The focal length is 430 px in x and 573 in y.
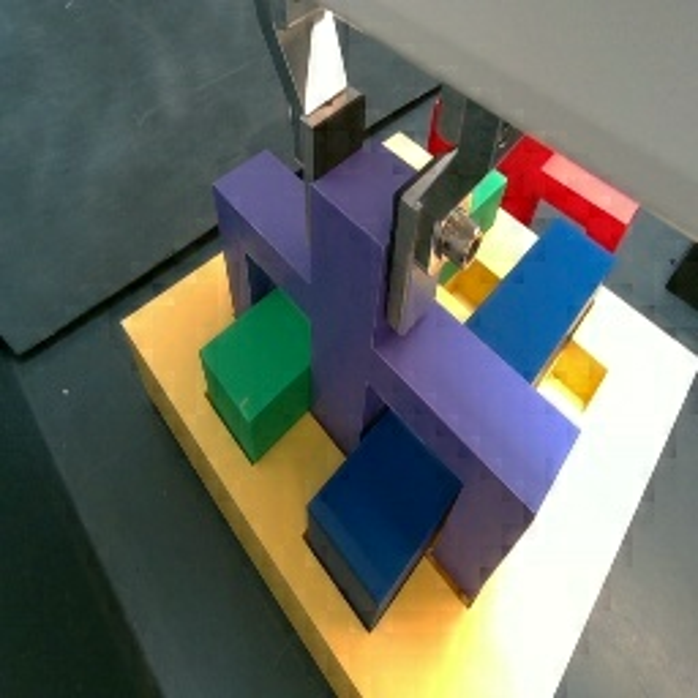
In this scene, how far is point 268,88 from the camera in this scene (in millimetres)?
362

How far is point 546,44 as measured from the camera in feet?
0.20

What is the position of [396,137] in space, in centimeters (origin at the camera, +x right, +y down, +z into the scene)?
(4.3, -12.5, 33.0)

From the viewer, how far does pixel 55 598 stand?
0.551 feet

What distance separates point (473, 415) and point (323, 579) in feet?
0.27

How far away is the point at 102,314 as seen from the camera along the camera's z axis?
30.0 centimetres

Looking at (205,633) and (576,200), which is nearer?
(205,633)

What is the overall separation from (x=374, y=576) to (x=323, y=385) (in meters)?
0.06

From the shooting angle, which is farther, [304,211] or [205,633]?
[205,633]

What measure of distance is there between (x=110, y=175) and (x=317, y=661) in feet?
0.89

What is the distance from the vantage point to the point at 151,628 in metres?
0.21

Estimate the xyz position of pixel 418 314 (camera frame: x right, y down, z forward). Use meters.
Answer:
(0.026, -0.009, 0.141)

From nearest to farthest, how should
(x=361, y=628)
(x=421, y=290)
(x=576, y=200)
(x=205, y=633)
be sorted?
(x=421, y=290) → (x=361, y=628) → (x=205, y=633) → (x=576, y=200)

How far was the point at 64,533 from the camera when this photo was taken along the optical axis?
205 mm

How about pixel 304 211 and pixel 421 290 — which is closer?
pixel 421 290

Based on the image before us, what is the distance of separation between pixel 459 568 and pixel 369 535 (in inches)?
1.57

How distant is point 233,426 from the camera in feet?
0.62

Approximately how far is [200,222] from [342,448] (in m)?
0.21

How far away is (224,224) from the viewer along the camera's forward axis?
0.19 m

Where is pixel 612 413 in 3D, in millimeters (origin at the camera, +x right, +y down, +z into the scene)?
(141, 24, 220)

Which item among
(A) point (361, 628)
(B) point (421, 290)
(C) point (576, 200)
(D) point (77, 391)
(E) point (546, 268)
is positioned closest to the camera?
(B) point (421, 290)

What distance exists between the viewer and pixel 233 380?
7.14 inches

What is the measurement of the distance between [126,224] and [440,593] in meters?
0.27
